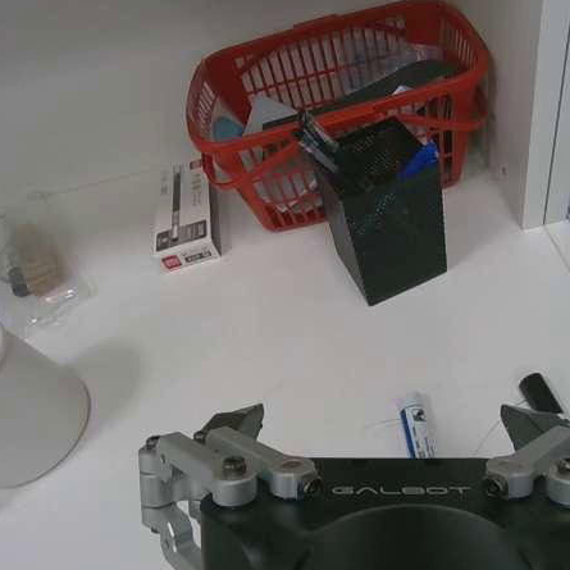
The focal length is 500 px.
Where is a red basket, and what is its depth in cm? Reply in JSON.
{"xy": [295, 65], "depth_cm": 51.2}
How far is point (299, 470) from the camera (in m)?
0.118
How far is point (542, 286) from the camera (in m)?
0.386
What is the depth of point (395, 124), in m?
0.374
